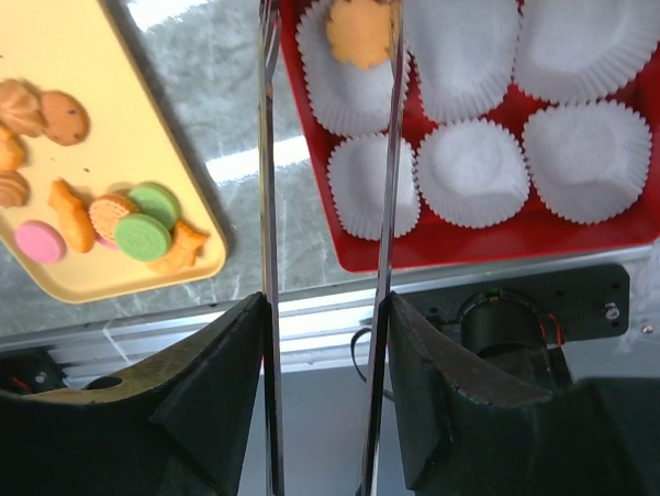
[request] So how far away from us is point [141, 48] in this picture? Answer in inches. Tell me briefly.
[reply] The estimated depth of point [141, 48] from the camera is 12.1 in.
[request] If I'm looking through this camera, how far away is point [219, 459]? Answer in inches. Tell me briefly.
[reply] From the viewpoint of this photo, point [219, 459] is 3.8 in away.
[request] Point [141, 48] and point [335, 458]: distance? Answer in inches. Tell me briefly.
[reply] Point [335, 458] lies at a distance from point [141, 48] of about 18.5 in.
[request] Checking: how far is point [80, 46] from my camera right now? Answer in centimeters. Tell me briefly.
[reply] Point [80, 46] lies at roughly 31.2 cm from the camera.
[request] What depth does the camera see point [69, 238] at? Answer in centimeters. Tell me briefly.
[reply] The depth of point [69, 238] is 37.8 cm.
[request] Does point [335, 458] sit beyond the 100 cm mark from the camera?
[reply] no
